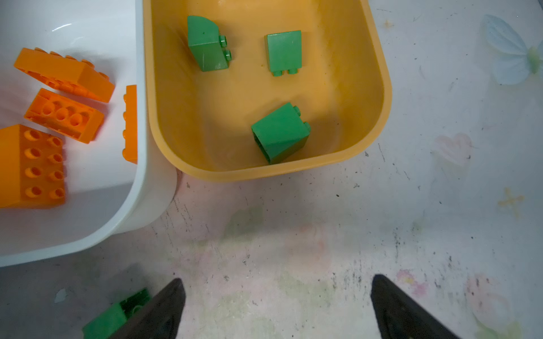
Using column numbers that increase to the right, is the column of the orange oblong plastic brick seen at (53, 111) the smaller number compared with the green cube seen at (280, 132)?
yes

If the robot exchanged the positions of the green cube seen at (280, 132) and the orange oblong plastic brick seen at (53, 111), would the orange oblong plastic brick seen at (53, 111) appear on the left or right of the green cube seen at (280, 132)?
right

